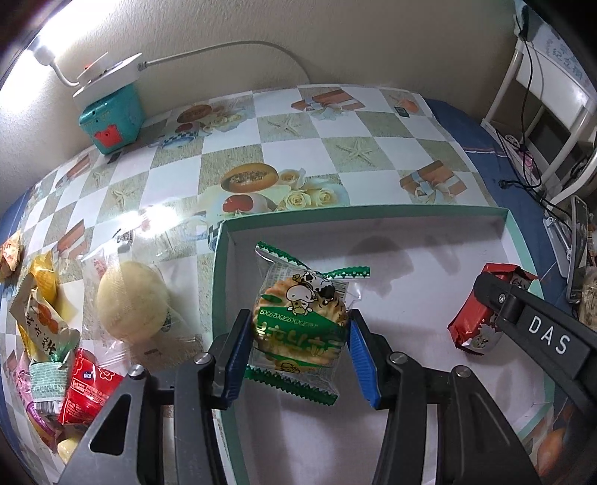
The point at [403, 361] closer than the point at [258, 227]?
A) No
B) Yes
B) Yes
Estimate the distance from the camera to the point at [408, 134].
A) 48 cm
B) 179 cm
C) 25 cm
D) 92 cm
C) 25 cm
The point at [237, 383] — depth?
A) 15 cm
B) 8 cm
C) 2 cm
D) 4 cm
B) 8 cm
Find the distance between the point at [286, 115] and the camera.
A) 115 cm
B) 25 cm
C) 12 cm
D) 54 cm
B) 25 cm
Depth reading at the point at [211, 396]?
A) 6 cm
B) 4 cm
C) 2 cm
A) 6 cm
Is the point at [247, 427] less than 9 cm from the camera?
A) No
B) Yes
A) No
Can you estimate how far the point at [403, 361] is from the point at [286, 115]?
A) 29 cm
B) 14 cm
A) 29 cm
